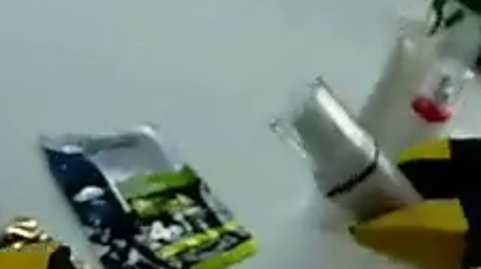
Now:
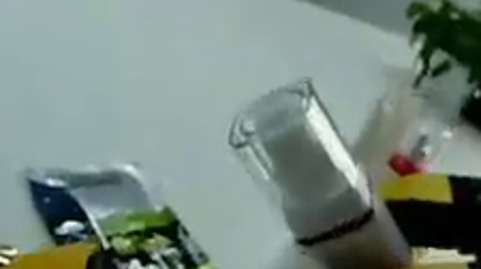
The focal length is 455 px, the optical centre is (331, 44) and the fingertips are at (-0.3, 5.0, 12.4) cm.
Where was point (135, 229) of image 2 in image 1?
[156, 190]
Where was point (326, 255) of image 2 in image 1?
[349, 203]
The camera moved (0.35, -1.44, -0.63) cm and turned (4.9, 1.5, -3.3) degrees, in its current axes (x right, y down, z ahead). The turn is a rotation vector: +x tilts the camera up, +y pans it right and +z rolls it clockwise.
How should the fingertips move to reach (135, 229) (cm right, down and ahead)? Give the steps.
In image 1: (156, 190)
Lens distortion: too large to triangulate
Estimated depth ≈ 31.8 cm
Right of the camera ≈ -15.7 cm
Down from the camera ≈ 14.9 cm
Offset = (right, down, depth) - fingertips = (-15.7, 14.9, 31.8) - (-0.3, 5.0, 12.4) = (-15.4, 9.9, 19.4) cm
If I closed now, would that point be between the fingertips? no
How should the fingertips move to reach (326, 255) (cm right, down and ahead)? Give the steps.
In image 1: (349, 203)
Lens distortion: too large to triangulate
Estimated depth ≈ 13.5 cm
Right of the camera ≈ -0.2 cm
Down from the camera ≈ 6.8 cm
Offset = (right, down, depth) - fingertips = (-0.2, 6.8, 13.5) - (-0.3, 5.0, 12.4) = (0.1, 1.8, 1.1) cm
If I closed now, would that point be between the fingertips? maybe
